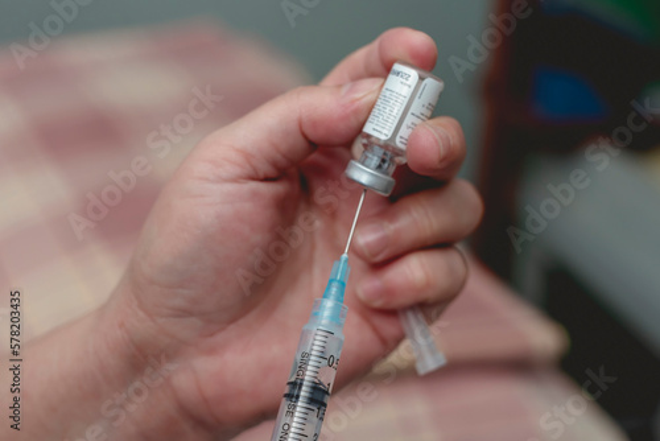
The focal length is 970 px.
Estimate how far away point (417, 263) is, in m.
0.301
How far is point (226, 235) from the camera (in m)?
0.294
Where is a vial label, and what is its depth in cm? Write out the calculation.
Location: (391, 102)
Endpoints: (375, 135), (408, 67)
Size in pixels = sqrt((408 - 375)**2 + (135 - 67)**2) = 76 px
True size ~ 2.0 cm
Depth = focal length * true size / size in pixels = 970 * 2.0 / 76 = 25.5 cm
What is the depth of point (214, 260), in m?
0.295
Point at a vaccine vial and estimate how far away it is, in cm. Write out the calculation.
Location: (394, 126)
Endpoints: (364, 186), (420, 69)
Size in pixels = sqrt((420 - 364)**2 + (186 - 69)**2) = 130 px
True size ~ 3.6 cm
Depth = focal length * true size / size in pixels = 970 * 3.6 / 130 = 26.9 cm
